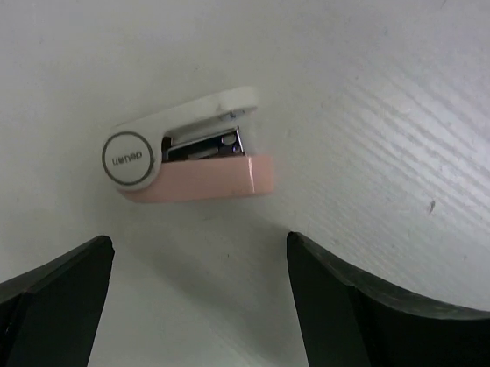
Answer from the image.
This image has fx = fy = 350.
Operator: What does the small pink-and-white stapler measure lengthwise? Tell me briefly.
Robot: The actual length of the small pink-and-white stapler is close to 6.1 cm.
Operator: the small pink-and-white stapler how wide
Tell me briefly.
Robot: From the image, the width of the small pink-and-white stapler is estimated at 3.5 cm.
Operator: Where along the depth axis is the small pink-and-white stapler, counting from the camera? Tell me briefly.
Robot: Looking through the camera, the small pink-and-white stapler is about 13.6 cm away.
